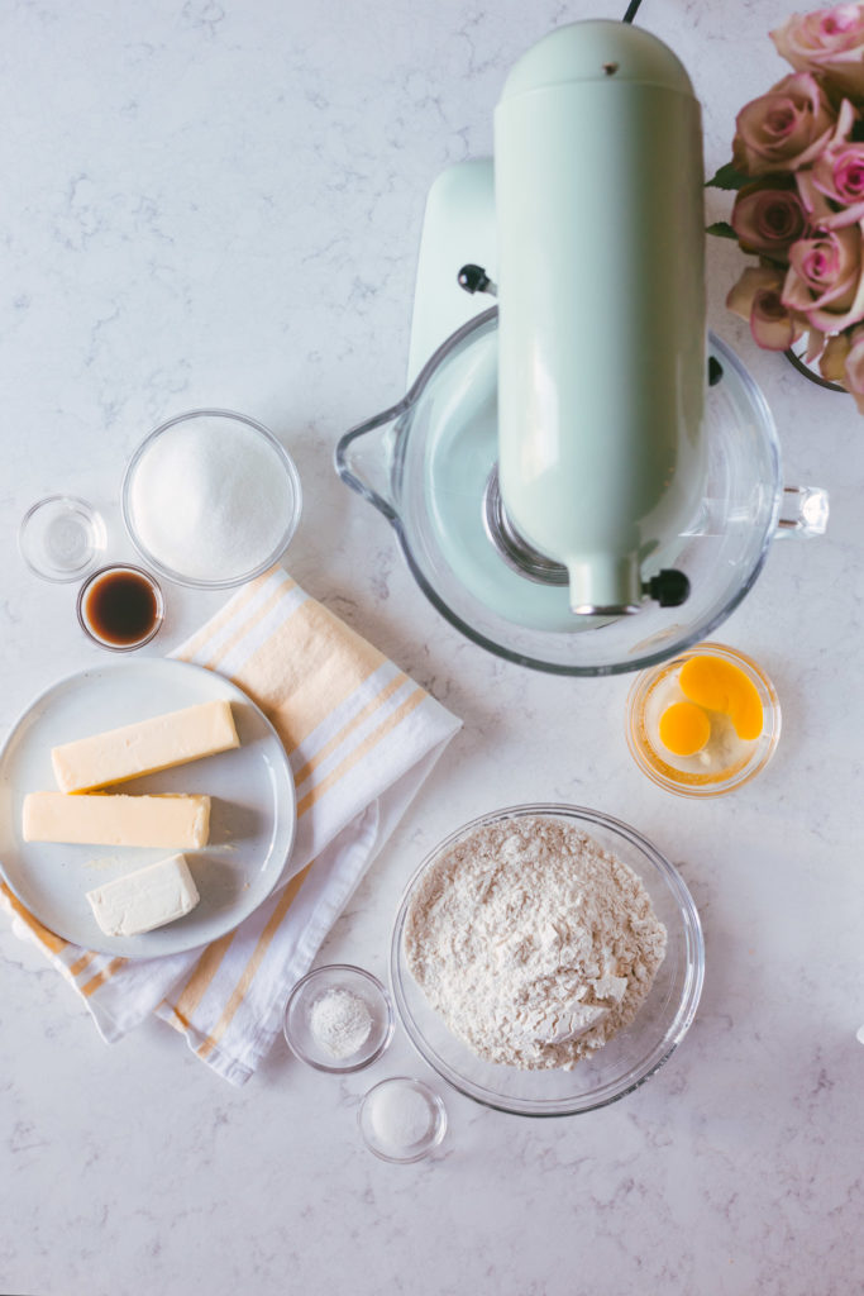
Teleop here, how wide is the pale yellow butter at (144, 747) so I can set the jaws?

The pale yellow butter at (144, 747) is approximately 34 mm in width.

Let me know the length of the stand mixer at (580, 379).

The estimated length of the stand mixer at (580, 379) is 319 mm.

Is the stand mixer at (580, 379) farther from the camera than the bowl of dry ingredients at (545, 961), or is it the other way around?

Depth comparison of the stand mixer at (580, 379) and the bowl of dry ingredients at (545, 961): the farther is the bowl of dry ingredients.

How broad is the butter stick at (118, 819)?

The butter stick at (118, 819) measures 32 mm across.

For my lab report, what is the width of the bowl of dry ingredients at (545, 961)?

Measured across, the bowl of dry ingredients at (545, 961) comes to 203 mm.

